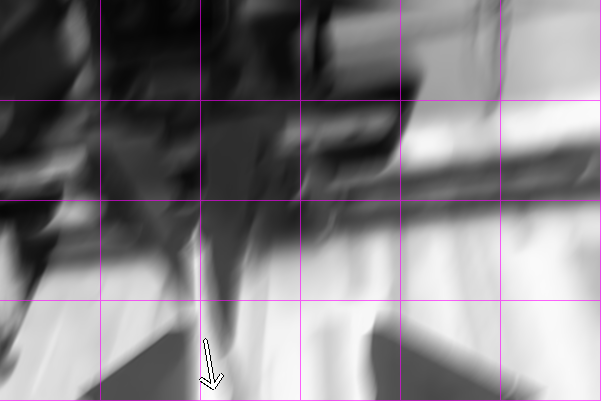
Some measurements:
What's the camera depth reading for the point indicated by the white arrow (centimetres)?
14.0

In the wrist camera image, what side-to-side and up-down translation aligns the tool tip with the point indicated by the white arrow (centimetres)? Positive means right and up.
-1.7, -2.6

